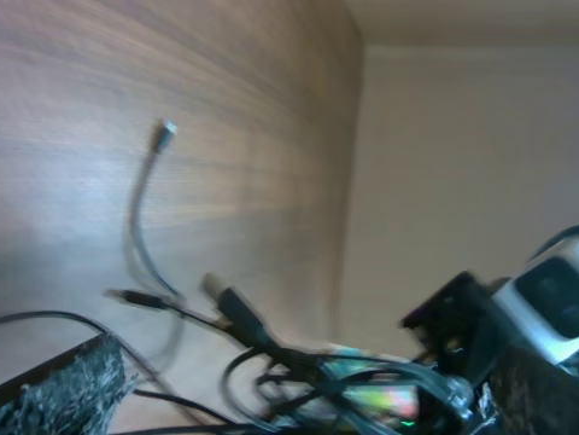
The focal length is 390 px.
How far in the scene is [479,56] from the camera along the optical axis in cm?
87.4

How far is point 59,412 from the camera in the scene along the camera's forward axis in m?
0.076

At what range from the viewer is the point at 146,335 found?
1.125 feet

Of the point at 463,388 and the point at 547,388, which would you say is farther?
the point at 463,388

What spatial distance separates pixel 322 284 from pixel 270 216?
13.96 inches

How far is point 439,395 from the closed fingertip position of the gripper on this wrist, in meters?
0.121

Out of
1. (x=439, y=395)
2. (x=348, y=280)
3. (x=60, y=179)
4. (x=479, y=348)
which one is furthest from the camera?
(x=348, y=280)

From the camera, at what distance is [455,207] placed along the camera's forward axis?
0.912m

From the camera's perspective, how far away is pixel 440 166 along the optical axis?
91.9 cm

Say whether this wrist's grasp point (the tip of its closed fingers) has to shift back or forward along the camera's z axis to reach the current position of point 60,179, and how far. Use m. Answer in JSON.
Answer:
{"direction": "forward", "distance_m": 0.154}

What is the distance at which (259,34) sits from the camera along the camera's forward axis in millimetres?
456

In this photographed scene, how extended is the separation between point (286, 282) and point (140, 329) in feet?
1.097

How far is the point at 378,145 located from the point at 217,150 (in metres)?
0.646

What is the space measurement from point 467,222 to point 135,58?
82.4cm

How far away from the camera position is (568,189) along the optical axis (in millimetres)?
828

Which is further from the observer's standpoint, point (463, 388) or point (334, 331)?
point (334, 331)

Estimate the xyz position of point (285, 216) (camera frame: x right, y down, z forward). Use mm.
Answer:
(-6, -1, 608)

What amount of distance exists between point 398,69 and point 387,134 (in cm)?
15.9

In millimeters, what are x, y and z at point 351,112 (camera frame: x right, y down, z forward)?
(146, -243, 906)

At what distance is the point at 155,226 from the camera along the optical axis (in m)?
0.335

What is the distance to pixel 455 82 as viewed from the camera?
895 mm

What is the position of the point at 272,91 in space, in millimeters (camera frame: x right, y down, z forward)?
(-22, -162, 506)

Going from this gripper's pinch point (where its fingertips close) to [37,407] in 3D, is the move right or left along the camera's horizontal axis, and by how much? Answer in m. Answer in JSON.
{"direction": "left", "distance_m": 0.048}

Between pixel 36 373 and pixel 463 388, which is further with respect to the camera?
pixel 463 388

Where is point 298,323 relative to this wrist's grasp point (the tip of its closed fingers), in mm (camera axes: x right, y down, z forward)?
(13, 165, 644)

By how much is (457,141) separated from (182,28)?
0.750 m

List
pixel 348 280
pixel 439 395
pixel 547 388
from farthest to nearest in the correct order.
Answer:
pixel 348 280
pixel 439 395
pixel 547 388
